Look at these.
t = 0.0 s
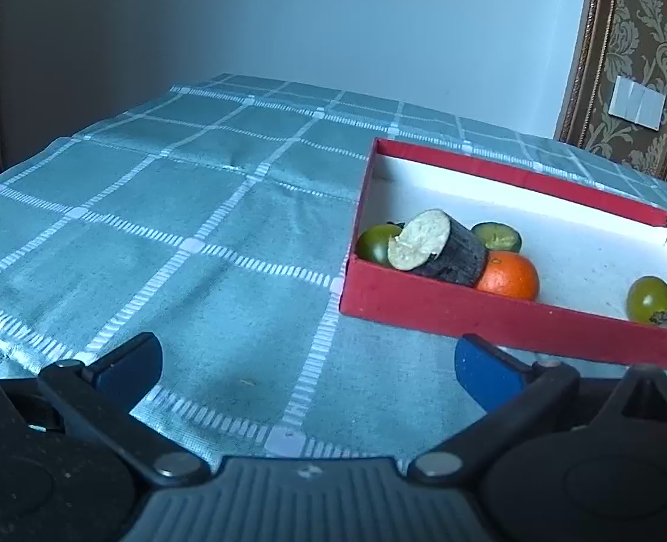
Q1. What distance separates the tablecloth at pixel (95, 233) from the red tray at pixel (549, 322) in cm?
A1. approx. 25.9 cm

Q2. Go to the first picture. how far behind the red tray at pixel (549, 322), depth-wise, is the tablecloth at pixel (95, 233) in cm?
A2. approx. 4.2 cm

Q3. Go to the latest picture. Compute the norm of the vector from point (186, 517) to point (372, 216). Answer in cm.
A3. approx. 27.1 cm

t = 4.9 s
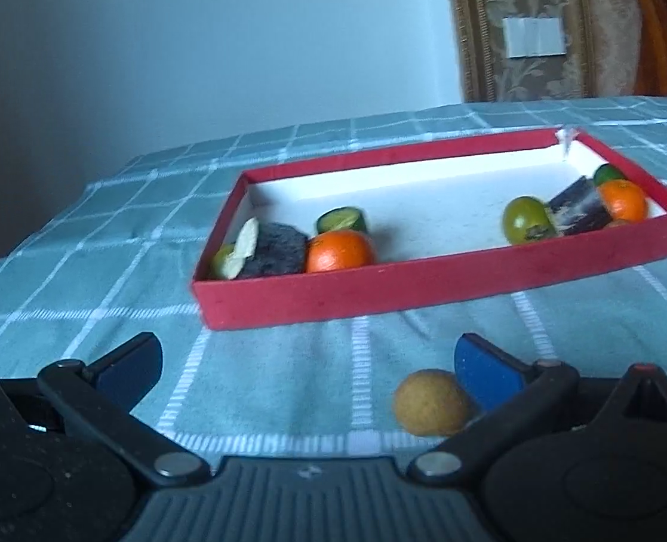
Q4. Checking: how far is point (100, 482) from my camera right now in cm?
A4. approx. 5.4 cm

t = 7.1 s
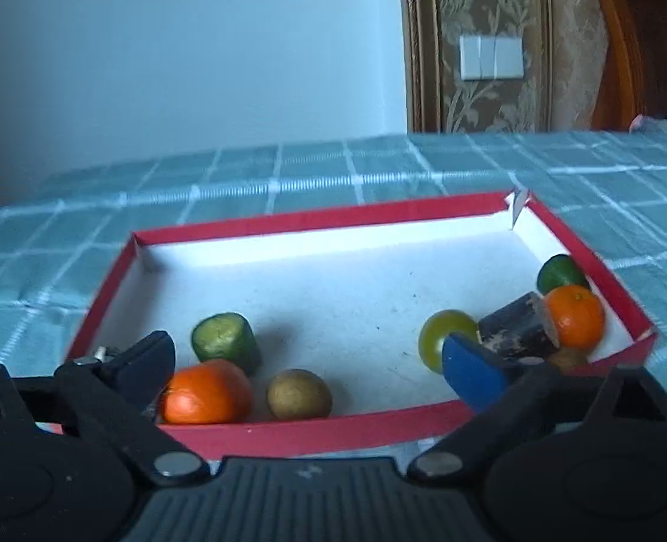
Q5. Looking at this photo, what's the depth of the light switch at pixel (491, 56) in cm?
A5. approx. 82.3 cm

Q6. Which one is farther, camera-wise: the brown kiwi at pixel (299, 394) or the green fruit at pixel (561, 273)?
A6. the green fruit

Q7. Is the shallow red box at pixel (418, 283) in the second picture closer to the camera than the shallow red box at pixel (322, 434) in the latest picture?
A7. no

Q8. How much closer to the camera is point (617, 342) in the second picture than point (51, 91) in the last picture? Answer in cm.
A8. 46.0 cm

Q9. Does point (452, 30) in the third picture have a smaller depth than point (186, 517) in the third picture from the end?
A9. no

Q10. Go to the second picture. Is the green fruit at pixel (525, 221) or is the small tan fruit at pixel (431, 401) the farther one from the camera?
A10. the green fruit

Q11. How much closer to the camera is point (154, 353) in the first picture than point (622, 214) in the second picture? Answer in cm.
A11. 11.9 cm

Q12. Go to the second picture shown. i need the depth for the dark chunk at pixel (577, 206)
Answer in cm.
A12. approx. 23.8 cm

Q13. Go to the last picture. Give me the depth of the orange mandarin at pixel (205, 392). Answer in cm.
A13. approx. 18.0 cm

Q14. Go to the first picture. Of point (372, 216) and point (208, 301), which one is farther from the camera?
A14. point (372, 216)

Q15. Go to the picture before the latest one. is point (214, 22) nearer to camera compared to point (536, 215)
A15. no

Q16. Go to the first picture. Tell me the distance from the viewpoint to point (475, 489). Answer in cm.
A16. approx. 6.2 cm

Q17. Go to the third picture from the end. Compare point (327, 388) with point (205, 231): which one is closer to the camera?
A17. point (327, 388)

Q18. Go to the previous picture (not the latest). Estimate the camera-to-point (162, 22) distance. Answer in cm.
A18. approx. 72.2 cm

